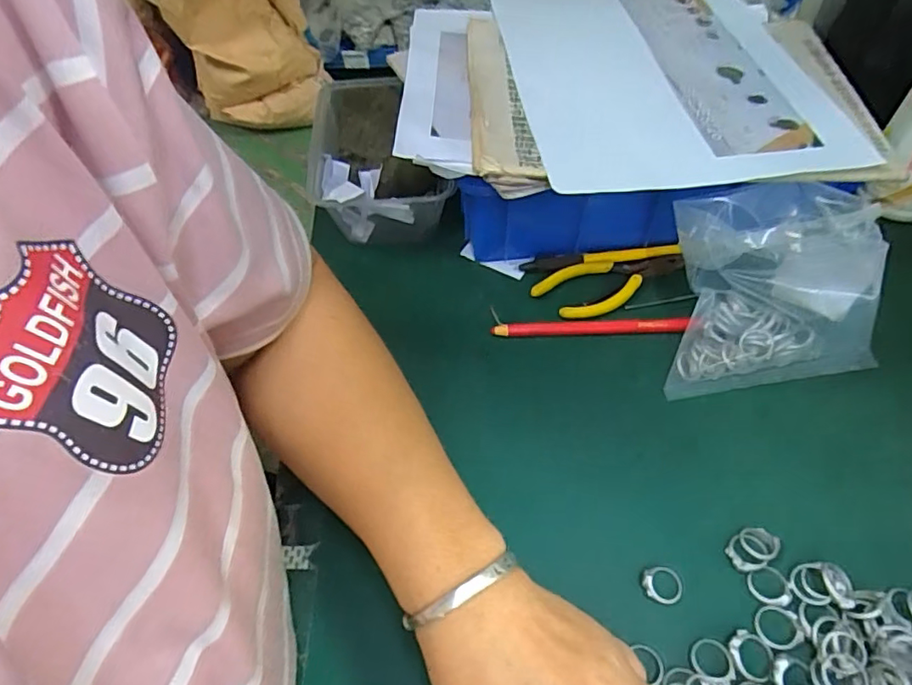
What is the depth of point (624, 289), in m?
0.42
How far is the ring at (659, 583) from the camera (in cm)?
30.5
